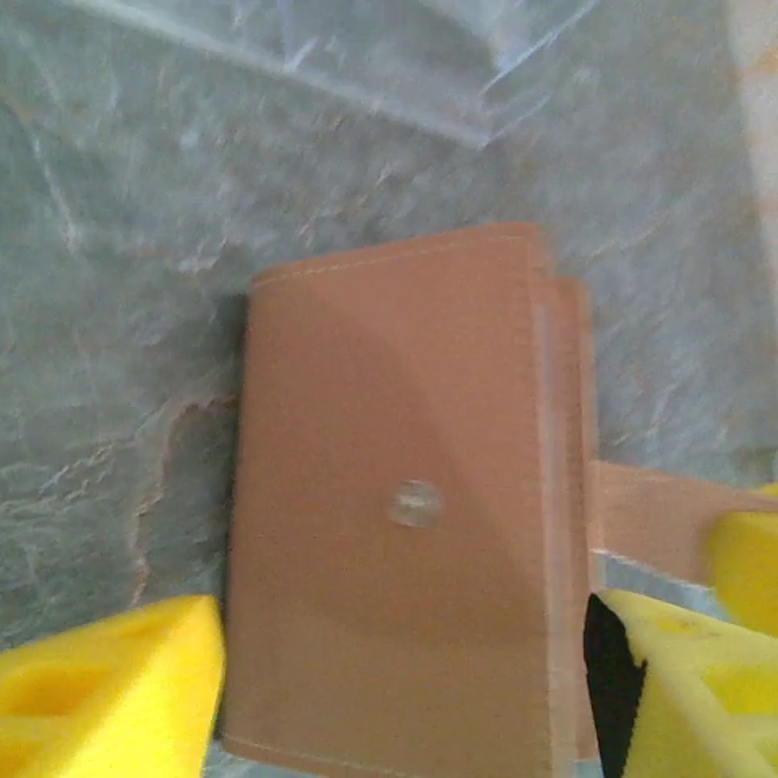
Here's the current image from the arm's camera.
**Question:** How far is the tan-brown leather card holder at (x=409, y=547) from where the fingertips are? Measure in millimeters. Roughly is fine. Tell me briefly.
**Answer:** About 27 millimetres straight-line.

